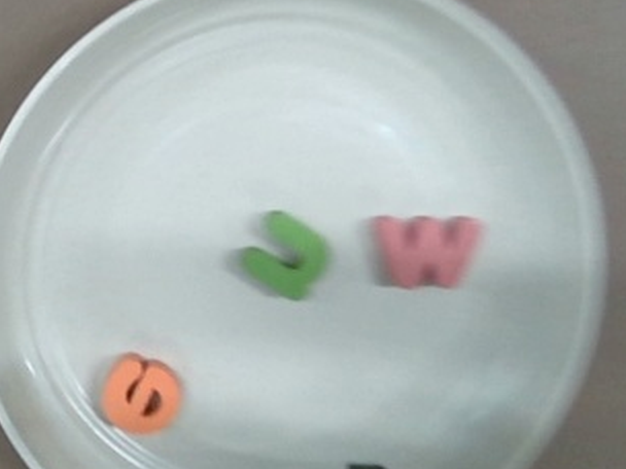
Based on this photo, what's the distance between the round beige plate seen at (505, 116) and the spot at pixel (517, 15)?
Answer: The real-world distance between the round beige plate seen at (505, 116) and the spot at pixel (517, 15) is approximately 3.8 cm.
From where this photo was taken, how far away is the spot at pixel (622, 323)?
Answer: The distance from the camera to the spot at pixel (622, 323) is 30.6 cm.
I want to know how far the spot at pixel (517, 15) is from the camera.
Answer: In this image, the depth of the spot at pixel (517, 15) is roughly 27.6 cm.
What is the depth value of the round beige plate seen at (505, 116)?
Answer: The camera is separated from the round beige plate seen at (505, 116) by 26.5 cm.
